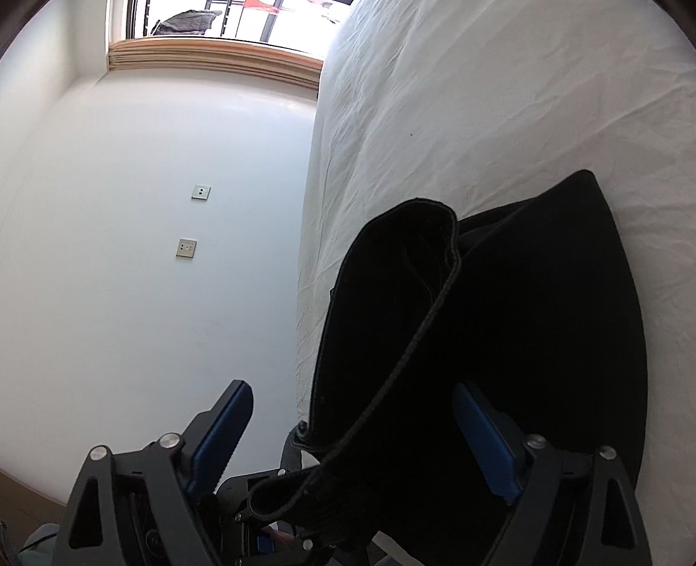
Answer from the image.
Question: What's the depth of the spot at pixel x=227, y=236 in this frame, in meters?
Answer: Maybe 1.198 m.

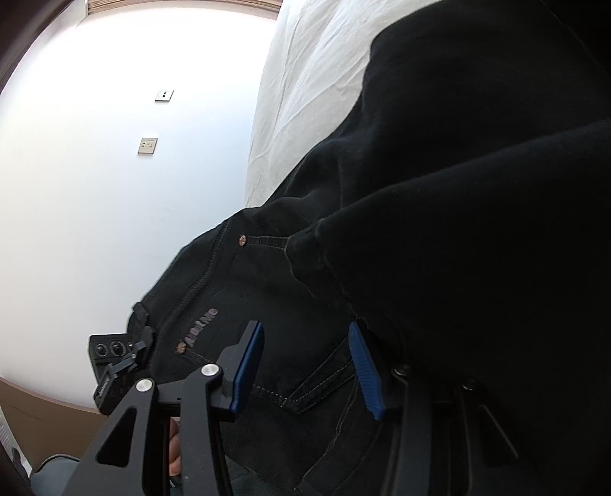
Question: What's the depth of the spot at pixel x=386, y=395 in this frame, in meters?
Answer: Maybe 0.067 m.

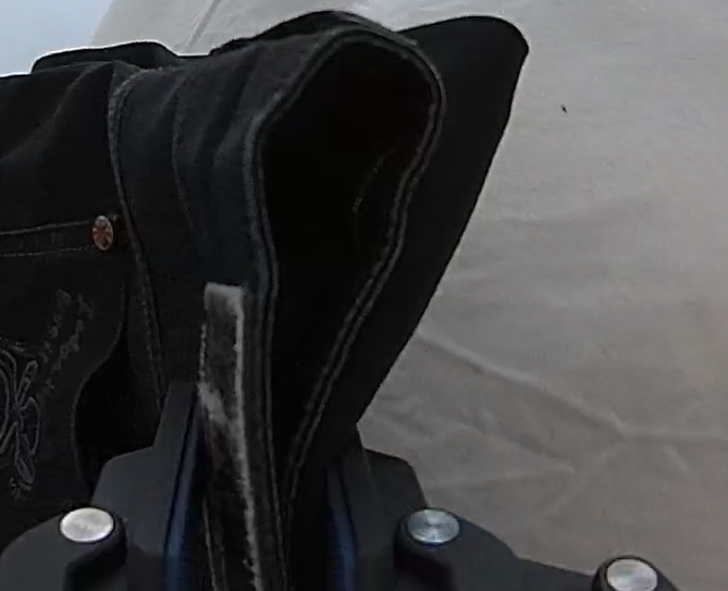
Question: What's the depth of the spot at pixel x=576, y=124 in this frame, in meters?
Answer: Maybe 0.243 m.

